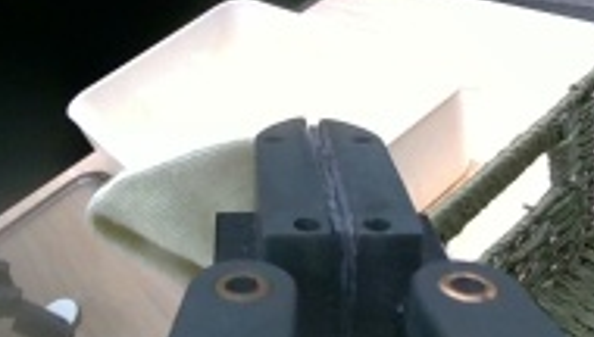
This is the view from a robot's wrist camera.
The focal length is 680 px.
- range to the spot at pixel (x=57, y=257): 54.3 cm.
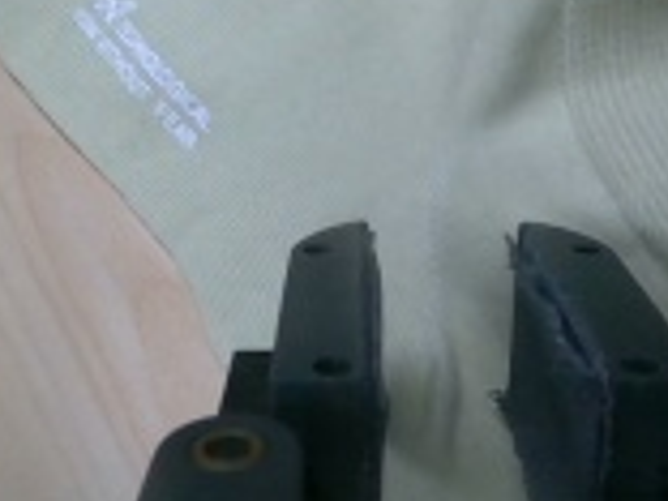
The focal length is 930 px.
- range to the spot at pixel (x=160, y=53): 16.2 cm.
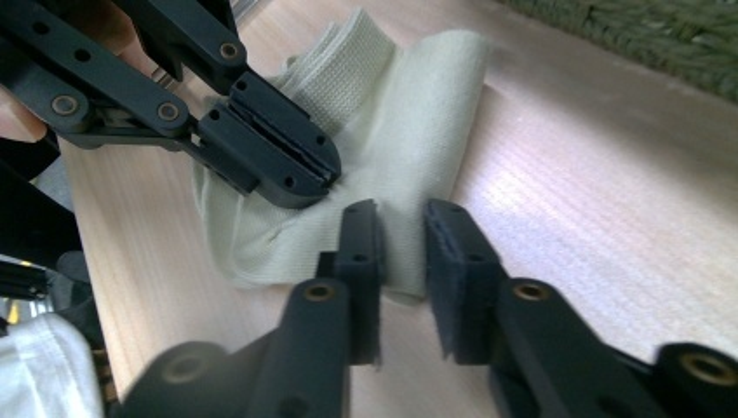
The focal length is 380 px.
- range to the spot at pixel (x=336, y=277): 6.9 cm.
